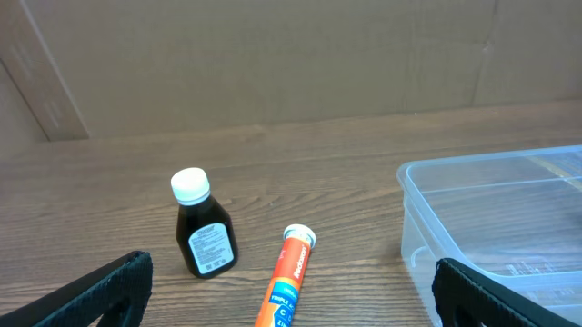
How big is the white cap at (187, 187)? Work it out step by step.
Actual span ≈ 2.9 cm
Opposite edges: (174, 192), (208, 180)
Span in pixels = √((208 - 174)² + (192 - 180)²) = 36 px
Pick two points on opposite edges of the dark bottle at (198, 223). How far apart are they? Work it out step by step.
Actual span ≈ 4.7 cm
Opposite edges: (177, 228), (228, 216)
Span in pixels = √((228 - 177)² + (228 - 216)²) = 52 px
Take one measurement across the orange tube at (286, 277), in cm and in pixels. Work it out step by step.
Actual span ≈ 2.6 cm
Opposite edges: (272, 274), (301, 282)
Span in pixels = √((301 - 272)² + (282 - 274)²) = 30 px
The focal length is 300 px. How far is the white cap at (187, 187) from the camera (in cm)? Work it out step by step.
Distance from the camera = focal length × actual span / span in pixels = 300 × 2.9 / 36 = 24.2 cm
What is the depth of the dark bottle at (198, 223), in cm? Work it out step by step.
Distance from the camera = focal length × actual span / span in pixels = 300 × 4.7 / 52 = 27.1 cm
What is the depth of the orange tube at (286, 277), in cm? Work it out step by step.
Distance from the camera = focal length × actual span / span in pixels = 300 × 2.6 / 30 = 26.0 cm
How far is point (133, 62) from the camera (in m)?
0.543
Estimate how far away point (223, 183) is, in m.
0.438
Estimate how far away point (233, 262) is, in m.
0.302
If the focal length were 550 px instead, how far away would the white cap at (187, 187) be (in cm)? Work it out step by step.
Distance from the camera = focal length × actual span / span in pixels = 550 × 2.9 / 36 = 44.3 cm
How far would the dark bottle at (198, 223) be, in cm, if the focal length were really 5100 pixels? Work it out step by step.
Distance from the camera = focal length × actual span / span in pixels = 5100 × 4.7 / 52 = 461.0 cm
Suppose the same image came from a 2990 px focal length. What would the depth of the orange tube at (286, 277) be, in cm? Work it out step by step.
Distance from the camera = focal length × actual span / span in pixels = 2990 × 2.6 / 30 = 259.1 cm
